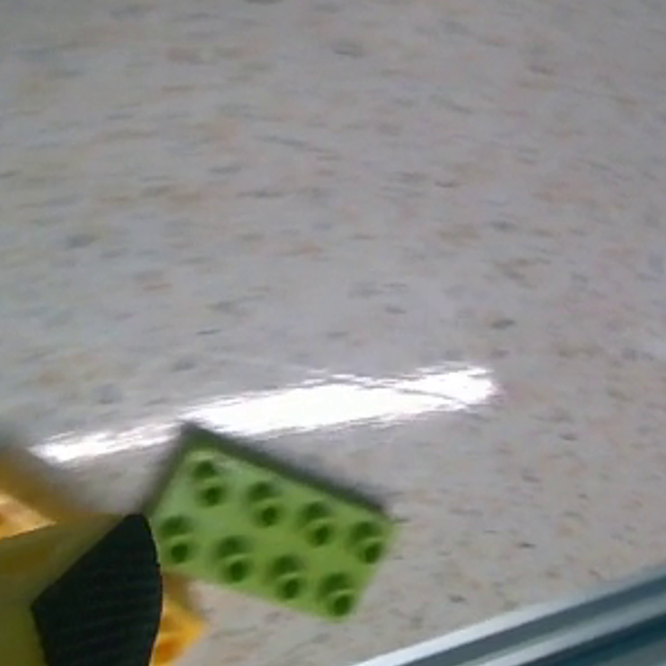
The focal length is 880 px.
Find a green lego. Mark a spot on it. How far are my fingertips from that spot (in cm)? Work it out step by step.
Where the fingertips would meet: pixel (461, 563), depth: about 9.3 cm
Green lego: pixel (247, 524), depth: about 22.2 cm
Ahead = object depth - fingertip depth = 22.2 - 9.3 = 12.9 cm
Right of the fingertips: about -5.2 cm
Down from the fingertips: about 3.8 cm
Total distance = sqrt(ahead^2 + right^2 + down^2) = sqrt(12.9^2 + (-5.2)^2 + 3.8^2) = 14.4 cm
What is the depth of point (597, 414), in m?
0.275
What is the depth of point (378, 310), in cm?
23.5
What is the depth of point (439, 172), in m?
0.234
